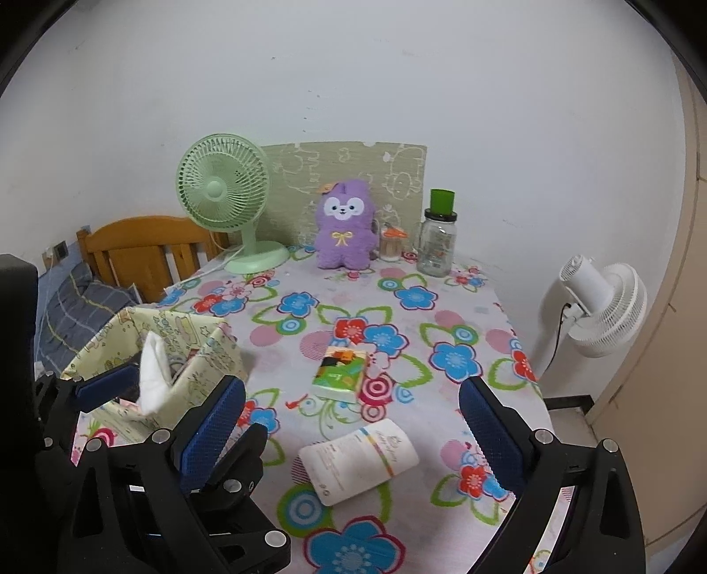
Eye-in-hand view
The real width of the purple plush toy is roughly 12 cm.
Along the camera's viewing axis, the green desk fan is 44 cm out.
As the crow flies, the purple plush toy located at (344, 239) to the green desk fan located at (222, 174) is 29 cm.
